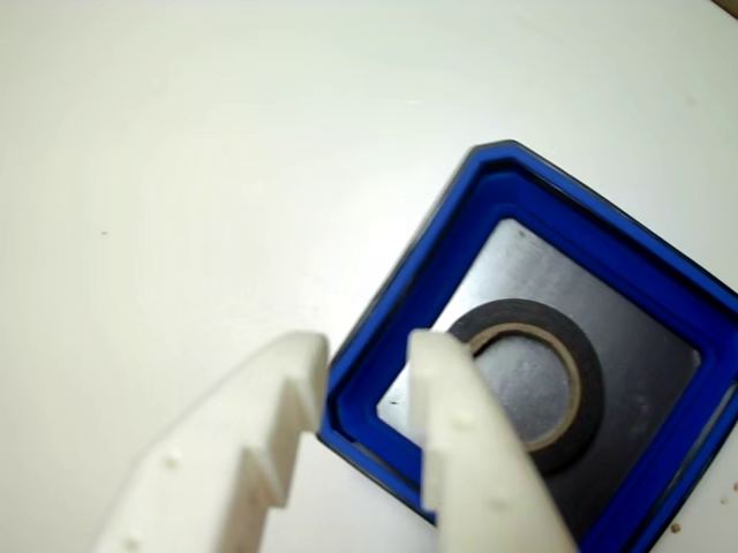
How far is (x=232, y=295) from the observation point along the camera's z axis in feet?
0.79

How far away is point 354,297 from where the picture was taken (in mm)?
229

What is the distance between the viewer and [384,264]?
0.23 metres

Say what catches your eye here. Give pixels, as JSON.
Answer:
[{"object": "black tape roll", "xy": [581, 369]}, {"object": "blue box", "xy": [404, 288]}]

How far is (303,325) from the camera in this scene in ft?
0.77
